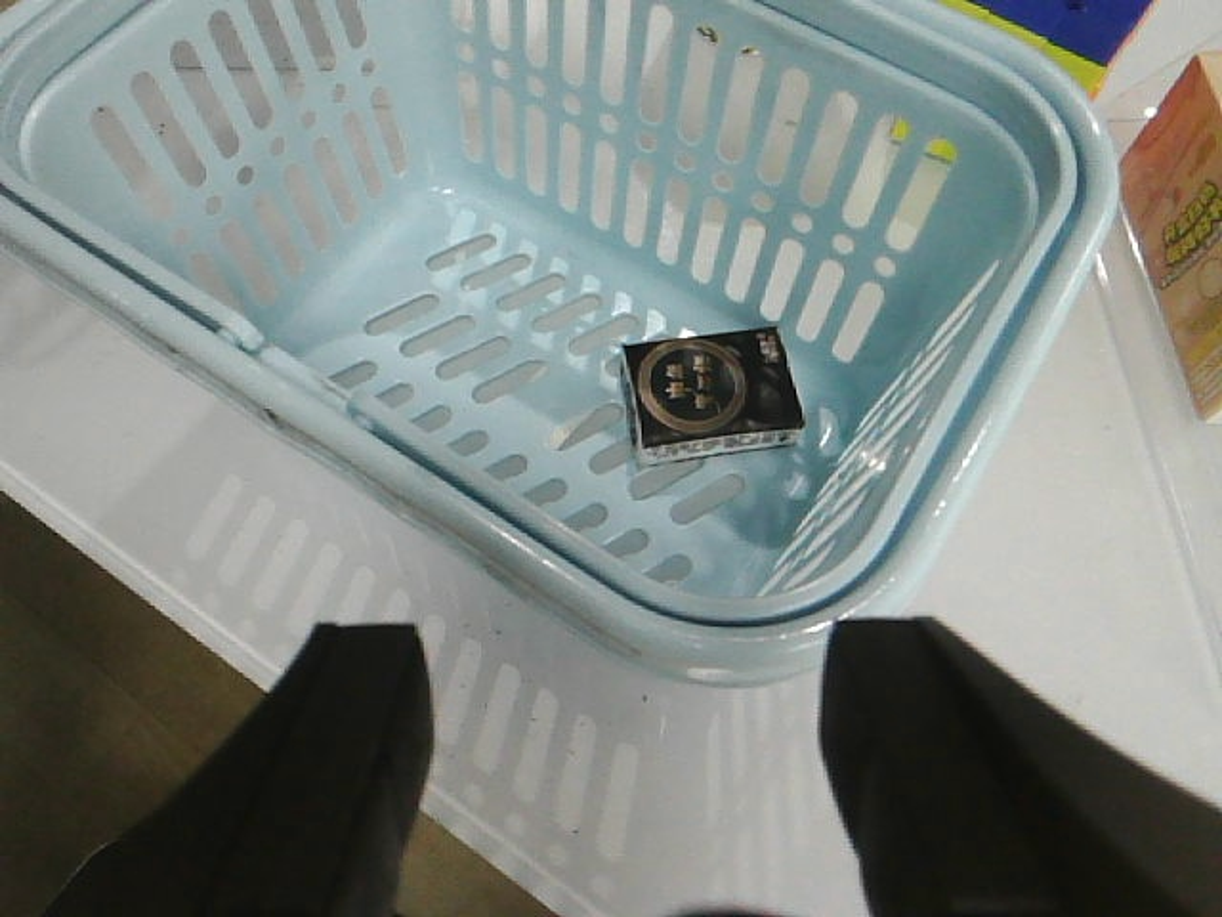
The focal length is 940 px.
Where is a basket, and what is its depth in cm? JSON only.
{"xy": [401, 218], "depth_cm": 48.1}
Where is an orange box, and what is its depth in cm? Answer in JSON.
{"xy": [1173, 163], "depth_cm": 46.1}
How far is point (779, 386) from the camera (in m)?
0.42
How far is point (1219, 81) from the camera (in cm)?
43.5
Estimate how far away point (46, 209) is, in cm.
26.5
